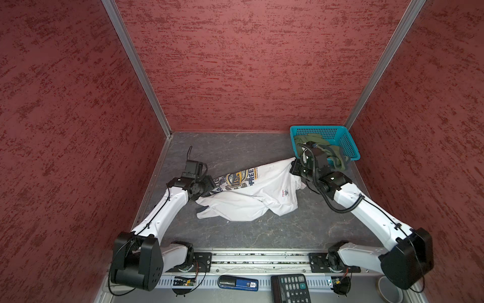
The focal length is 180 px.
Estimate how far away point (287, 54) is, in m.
0.870
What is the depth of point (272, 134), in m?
1.241
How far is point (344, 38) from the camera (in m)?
0.821
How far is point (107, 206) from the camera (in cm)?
72.7
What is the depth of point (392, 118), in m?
0.859
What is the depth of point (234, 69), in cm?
92.8
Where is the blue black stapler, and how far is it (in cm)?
(247, 283), 67.5 cm
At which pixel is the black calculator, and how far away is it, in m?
(285, 284), 0.688 m
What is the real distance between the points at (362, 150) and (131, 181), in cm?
126.5
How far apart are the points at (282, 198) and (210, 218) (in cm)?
35.4
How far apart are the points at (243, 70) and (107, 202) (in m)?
0.840
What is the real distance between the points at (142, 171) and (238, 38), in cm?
82.1
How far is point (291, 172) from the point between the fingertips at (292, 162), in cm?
10.9
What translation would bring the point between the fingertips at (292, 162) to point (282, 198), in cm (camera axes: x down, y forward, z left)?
16.4, 1.4, 4.2
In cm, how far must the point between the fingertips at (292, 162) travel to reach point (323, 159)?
23.4
